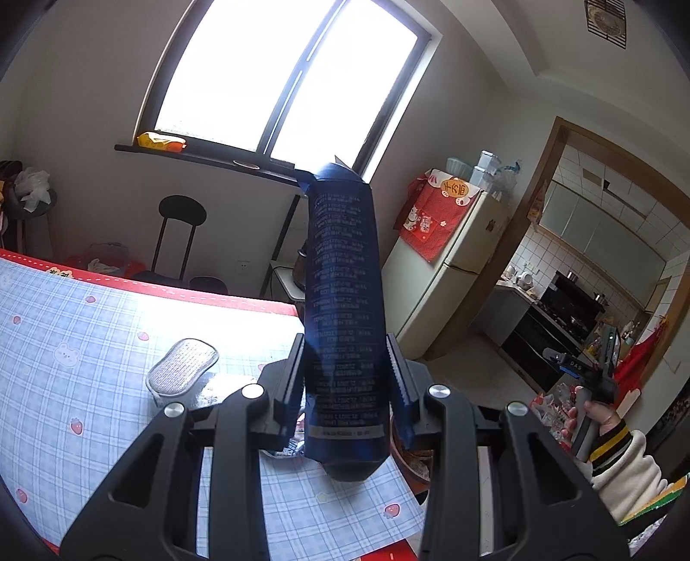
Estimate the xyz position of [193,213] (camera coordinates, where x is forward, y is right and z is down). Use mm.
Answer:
(1026, -679, -282)

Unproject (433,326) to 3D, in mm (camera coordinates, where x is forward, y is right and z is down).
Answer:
(1893, 656, 369)

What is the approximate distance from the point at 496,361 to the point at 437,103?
2.800 meters

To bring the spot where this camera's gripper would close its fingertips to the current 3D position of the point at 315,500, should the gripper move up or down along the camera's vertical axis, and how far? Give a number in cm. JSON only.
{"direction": "down", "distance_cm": 31.8}

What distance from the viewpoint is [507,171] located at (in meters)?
1.415

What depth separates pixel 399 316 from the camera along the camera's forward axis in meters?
1.798

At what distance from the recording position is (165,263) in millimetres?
1254

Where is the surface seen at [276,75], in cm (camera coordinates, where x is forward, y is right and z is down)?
(111.0, -37.5, -109.8)

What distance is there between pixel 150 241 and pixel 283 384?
4.860 ft

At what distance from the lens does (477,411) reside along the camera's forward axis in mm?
70

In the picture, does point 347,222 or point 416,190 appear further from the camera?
point 416,190

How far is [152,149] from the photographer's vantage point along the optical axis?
2.899 ft

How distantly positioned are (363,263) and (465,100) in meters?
2.244

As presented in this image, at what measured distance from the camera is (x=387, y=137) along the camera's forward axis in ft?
5.170

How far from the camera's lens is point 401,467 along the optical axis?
455mm

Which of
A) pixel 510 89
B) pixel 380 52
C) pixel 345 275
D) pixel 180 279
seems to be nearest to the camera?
pixel 345 275

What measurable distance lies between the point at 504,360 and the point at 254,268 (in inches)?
120.12

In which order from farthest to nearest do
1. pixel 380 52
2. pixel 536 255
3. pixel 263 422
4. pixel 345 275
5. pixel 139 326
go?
pixel 536 255
pixel 380 52
pixel 139 326
pixel 345 275
pixel 263 422

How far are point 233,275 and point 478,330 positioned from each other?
9.703ft

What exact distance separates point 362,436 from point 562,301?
3724mm

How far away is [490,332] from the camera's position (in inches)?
120.11

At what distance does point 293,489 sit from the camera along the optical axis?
0.315 meters

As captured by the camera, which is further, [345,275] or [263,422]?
[345,275]

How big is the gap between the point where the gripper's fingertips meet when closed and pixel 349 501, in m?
0.382

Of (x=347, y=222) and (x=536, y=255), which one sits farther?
(x=536, y=255)

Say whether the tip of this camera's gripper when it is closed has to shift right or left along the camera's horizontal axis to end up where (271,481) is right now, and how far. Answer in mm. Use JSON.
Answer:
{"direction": "left", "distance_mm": 115}

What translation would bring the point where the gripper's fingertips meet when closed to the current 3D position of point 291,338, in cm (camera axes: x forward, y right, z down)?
(51.0, -13.3, 11.7)
